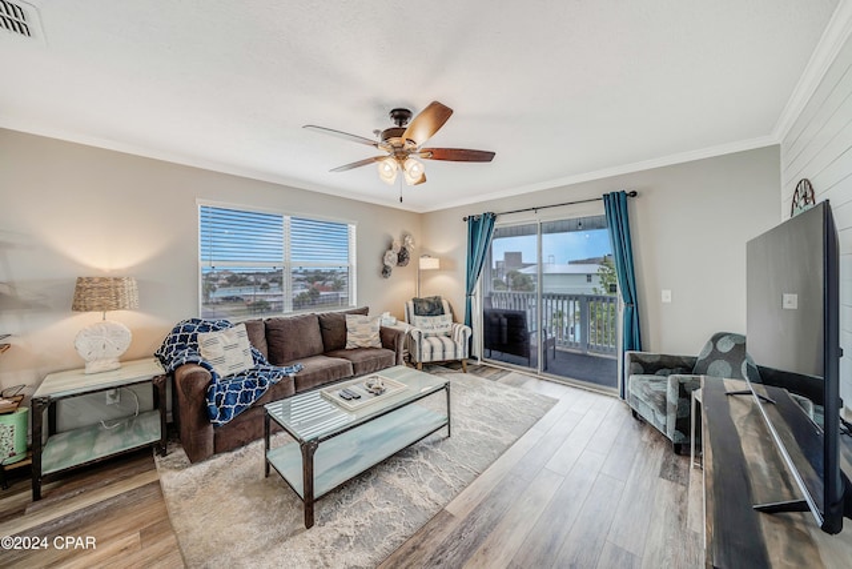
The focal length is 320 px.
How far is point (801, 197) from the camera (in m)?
2.066
